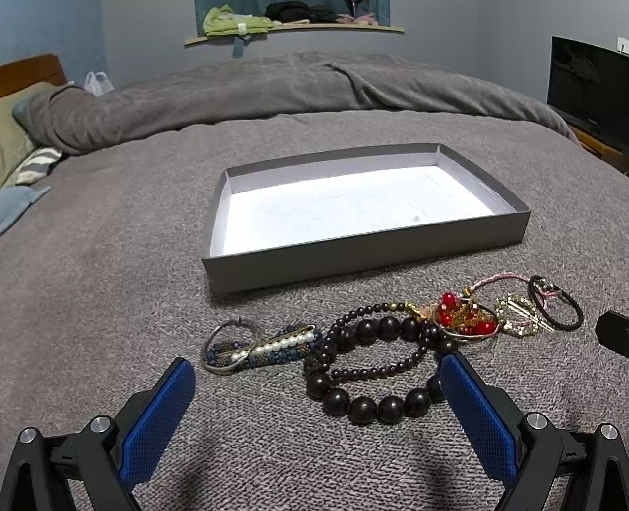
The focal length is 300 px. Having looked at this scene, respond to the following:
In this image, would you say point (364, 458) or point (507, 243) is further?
point (507, 243)

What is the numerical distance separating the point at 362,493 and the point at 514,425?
3.19 inches

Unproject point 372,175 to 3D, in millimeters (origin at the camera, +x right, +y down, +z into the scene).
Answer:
(74, -104, 377)

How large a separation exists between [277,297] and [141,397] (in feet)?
0.493

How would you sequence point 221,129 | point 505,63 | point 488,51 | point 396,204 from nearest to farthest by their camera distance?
point 396,204
point 221,129
point 505,63
point 488,51

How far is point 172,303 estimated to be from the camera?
0.740ft

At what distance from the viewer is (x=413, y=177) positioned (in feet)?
1.195

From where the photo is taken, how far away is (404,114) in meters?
0.659

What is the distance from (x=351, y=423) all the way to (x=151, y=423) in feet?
0.340

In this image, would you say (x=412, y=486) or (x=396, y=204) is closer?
(x=412, y=486)

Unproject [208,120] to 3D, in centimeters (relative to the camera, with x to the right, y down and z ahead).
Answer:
(-27.0, -35.0, 69.4)

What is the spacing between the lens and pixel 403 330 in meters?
0.186

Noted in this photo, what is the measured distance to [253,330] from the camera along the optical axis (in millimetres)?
202

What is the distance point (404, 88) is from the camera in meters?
0.688

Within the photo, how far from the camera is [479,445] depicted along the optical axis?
69mm

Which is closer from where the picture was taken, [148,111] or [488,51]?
[148,111]

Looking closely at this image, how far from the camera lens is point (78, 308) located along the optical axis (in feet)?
0.736

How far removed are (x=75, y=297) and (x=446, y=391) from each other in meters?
0.326

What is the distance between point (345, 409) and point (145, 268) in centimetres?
22.8

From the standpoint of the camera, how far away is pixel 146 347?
188 millimetres

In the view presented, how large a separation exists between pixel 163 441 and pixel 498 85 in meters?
1.104

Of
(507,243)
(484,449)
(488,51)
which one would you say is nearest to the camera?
(484,449)

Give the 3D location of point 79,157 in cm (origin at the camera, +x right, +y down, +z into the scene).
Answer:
(-71.4, -31.1, 68.5)
